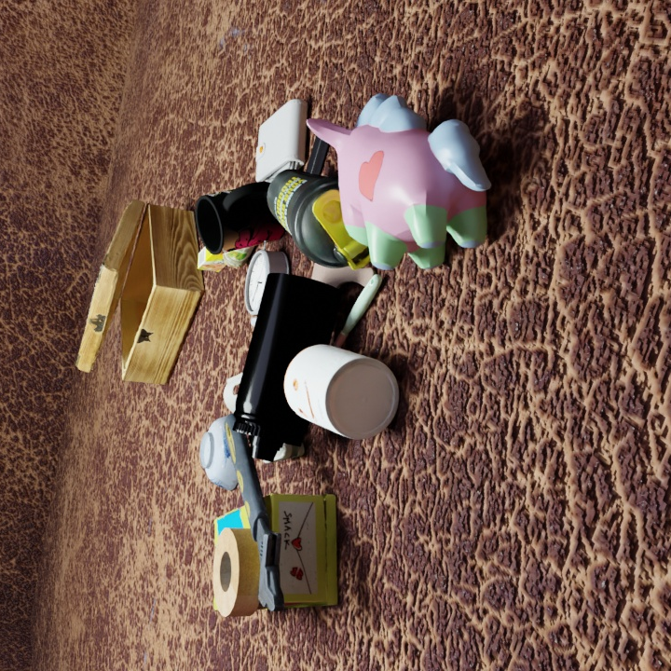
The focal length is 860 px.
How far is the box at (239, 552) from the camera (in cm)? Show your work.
Opposite edges: (213, 555), (338, 555)
Physical size: about 14.5 cm
Apparent size = 338 - 213 = 125 px
Depth = focal length * physical size / apparent size = 860 * 14.5 / 125 = 99.8 cm
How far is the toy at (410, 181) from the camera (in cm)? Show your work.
Opposite edges: (377, 94), (440, 264)
Physical size: about 16.2 cm
Apparent size = sqrt((440 - 377)^2 + (264 - 94)^2) = 181 px
Depth = focal length * physical size / apparent size = 860 * 16.2 / 181 = 77.0 cm
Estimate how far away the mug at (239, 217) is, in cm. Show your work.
Opposite edges: (196, 231), (270, 211)
Physical size: about 10.4 cm
Apparent size = sqrt((270 - 196)^2 + (231 - 211)^2) = 77 px
Depth = focal length * physical size / apparent size = 860 * 10.4 / 77 = 116.2 cm
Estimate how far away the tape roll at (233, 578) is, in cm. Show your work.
Opposite edges: (234, 529), (236, 616)
Physical size: about 9.5 cm
Apparent size = sqrt((236 - 234)^2 + (616 - 529)^2) = 87 px
Depth = focal length * physical size / apparent size = 860 * 9.5 / 87 = 93.9 cm
